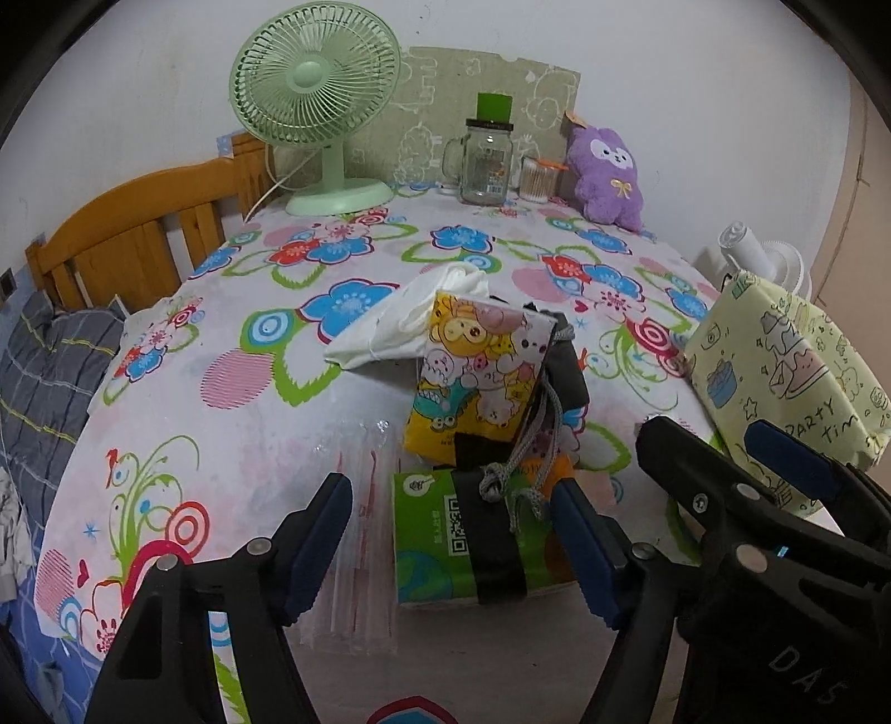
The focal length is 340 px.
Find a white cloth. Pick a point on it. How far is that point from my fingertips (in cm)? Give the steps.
Where the fingertips would meet: at (448, 478), depth ≈ 13.1 cm
White cloth: at (391, 330), depth ≈ 16.3 cm
Ahead = object depth - fingertip depth = 16.3 - 13.1 = 3.2 cm
Right of the fingertips ≈ -2.8 cm
Down from the fingertips ≈ -6.3 cm
Total distance = √(ahead² + right² + down²) = √(3.2² + (-2.8)² + (-6.3)²) = 7.6 cm
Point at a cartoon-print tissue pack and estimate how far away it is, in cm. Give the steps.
Location: (484, 355)
Edges: (420, 369), (531, 398)
Size in the image = √((531 - 420)² + (398 - 369)²) = 115 px
True size ≈ 4.8 cm
Depth = focal length · true size / size in the image = 340 · 4.8 / 115 = 14.2 cm
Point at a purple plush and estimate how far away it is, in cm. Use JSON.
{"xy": [601, 162], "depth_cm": 45.4}
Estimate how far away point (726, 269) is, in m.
0.716
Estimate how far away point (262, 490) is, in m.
0.149
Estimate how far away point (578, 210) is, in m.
0.534
